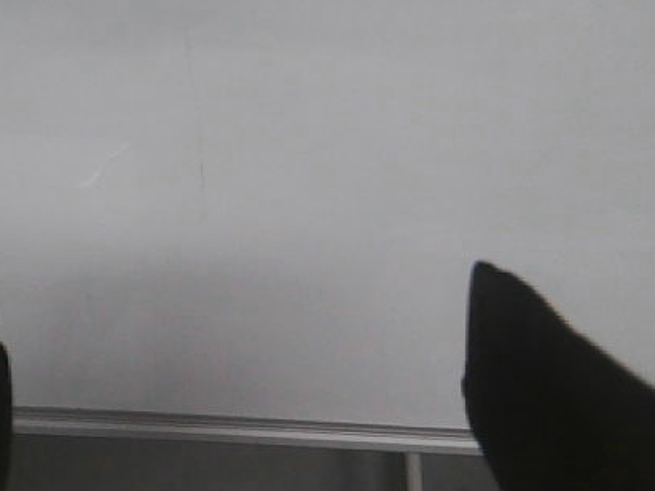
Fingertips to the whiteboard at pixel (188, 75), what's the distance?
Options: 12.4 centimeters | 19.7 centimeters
19.7 centimeters
